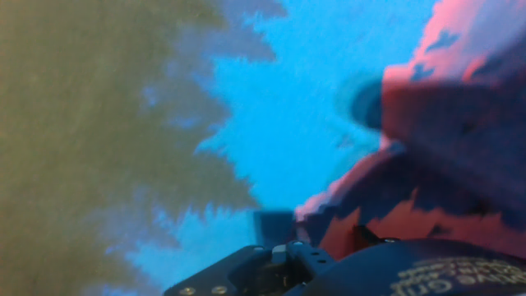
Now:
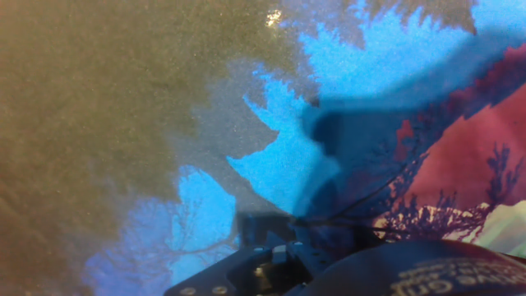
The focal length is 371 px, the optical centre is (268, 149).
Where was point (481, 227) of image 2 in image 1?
out of view
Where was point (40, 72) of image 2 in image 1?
out of view
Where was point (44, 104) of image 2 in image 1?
out of view
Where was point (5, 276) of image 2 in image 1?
out of view
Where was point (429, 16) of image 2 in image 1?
[218, 208]
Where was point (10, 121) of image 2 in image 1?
out of view
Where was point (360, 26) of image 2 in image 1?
[168, 234]
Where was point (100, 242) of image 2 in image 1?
out of view
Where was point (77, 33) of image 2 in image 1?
out of view
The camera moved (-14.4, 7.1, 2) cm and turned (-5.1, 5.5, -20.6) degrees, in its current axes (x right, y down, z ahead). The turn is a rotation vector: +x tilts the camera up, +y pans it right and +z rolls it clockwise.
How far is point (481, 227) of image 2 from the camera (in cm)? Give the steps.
Same point in image 1: out of view, so can't triangulate
Estimated depth ≈ 22.8 cm
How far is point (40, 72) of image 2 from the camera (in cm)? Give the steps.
Same point in image 1: out of view, so can't triangulate
Estimated depth ≈ 22.3 cm
